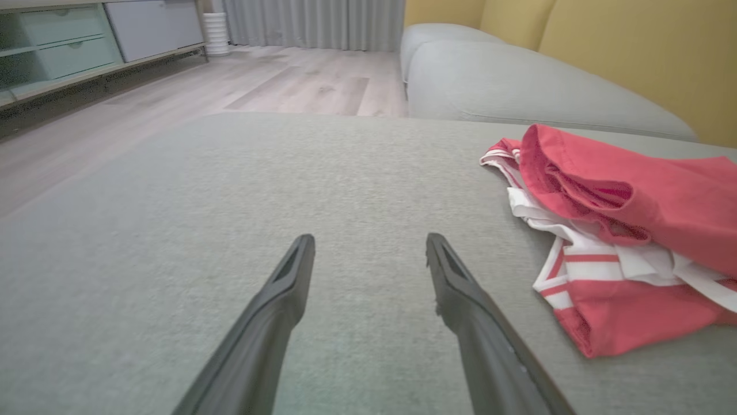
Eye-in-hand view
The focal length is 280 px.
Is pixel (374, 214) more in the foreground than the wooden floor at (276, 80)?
yes
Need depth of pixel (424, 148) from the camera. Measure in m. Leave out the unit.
0.292
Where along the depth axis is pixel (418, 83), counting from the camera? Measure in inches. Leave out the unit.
41.7
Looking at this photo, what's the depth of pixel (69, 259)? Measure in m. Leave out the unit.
0.177
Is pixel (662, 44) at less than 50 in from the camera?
yes
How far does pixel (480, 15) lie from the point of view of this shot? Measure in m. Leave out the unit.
2.213
